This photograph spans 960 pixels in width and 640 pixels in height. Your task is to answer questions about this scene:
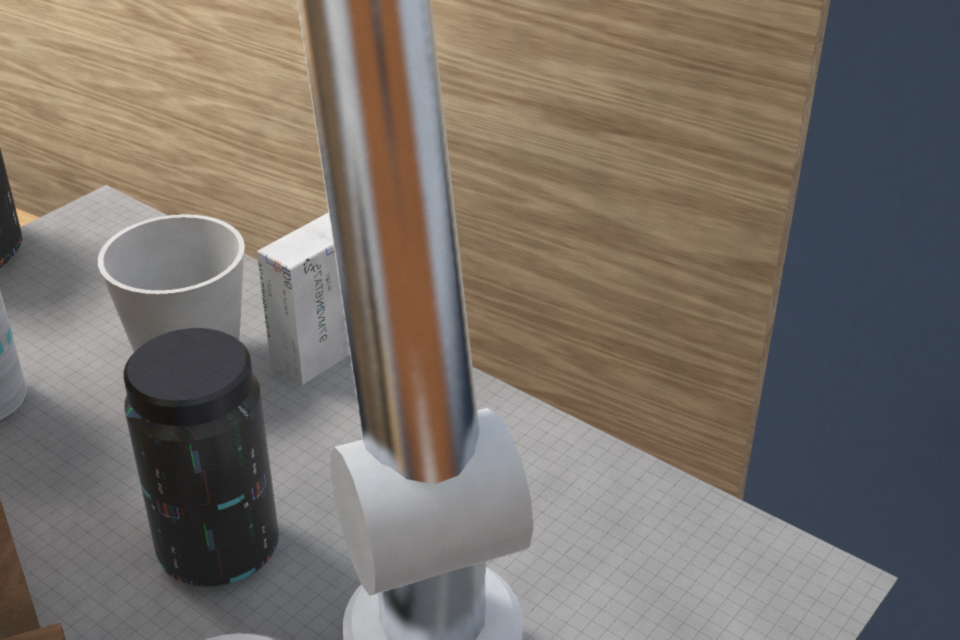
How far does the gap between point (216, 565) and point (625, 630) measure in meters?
0.199

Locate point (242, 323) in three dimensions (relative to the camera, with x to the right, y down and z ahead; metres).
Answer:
(-0.151, 0.002, 0.797)

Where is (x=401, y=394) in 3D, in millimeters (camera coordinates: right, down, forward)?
(-30, 28, 477)

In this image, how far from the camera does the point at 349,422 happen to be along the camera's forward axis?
721mm

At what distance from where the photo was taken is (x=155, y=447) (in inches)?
22.16

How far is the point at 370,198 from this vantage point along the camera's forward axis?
0.449 metres

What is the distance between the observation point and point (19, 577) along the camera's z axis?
568mm

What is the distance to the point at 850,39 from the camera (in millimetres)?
3397

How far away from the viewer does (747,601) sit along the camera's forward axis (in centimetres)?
61.5

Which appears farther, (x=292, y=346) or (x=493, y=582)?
(x=292, y=346)

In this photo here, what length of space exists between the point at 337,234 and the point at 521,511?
133mm

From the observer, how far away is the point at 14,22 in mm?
1241

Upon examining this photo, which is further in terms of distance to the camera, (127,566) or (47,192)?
(47,192)

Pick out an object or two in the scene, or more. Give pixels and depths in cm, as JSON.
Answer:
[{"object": "box", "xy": [303, 302], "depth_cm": 71.7}, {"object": "cup", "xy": [172, 266], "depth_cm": 75.9}]

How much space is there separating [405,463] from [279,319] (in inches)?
10.39

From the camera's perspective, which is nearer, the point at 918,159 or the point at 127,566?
the point at 127,566

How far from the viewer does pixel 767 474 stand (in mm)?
2027

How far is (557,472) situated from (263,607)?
176mm
